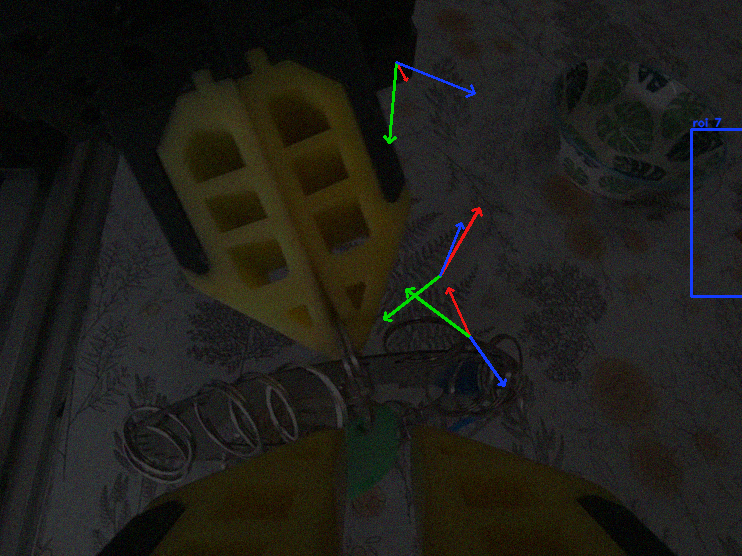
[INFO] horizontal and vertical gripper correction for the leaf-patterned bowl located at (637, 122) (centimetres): right by 21 / up by 3
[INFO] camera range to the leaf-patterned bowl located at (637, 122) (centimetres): 35
